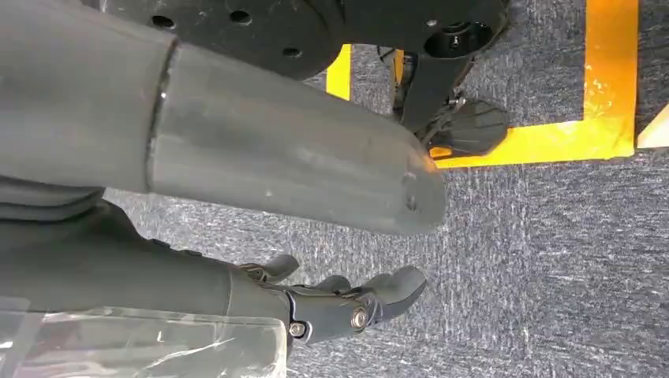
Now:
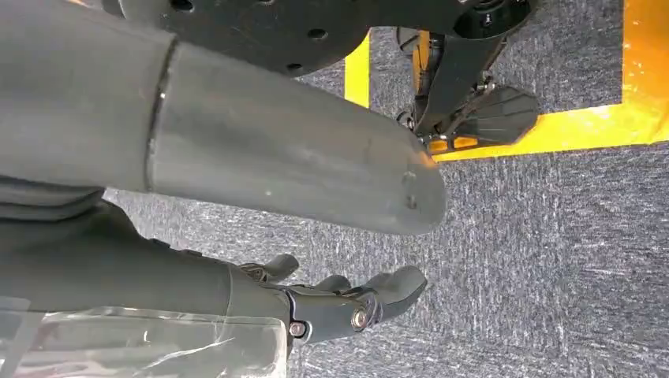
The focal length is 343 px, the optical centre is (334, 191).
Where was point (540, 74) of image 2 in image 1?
[511, 89]
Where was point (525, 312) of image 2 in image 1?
[494, 316]
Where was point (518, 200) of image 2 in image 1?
[489, 209]
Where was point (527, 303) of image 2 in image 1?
[495, 308]
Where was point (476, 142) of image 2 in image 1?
[450, 152]
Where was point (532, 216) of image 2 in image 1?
[501, 224]
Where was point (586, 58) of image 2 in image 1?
[552, 76]
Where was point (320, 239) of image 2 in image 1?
[299, 243]
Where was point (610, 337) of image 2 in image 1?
[570, 340]
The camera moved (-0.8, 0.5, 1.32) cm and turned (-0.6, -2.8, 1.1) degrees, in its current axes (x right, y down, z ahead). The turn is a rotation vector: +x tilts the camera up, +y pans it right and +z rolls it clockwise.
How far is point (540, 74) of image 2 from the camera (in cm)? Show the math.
Match in image 1: (511, 89)
Lens distortion: small
With the camera's turn undone = (511, 89) rotated by (0.6, 2.8, -1.1) degrees = (531, 79)
Parallax in x = 531 - 540 = -9 px, too small to triangulate
Estimated depth ~ 54.7 cm
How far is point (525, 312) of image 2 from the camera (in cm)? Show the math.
Match in image 1: (494, 316)
Lens distortion: small
With the camera's turn undone = (494, 316) rotated by (0.6, 2.8, -1.1) degrees = (517, 312)
Parallax in x = 517 - 525 = -8 px, too small to triangulate
Estimated depth ~ 54.6 cm
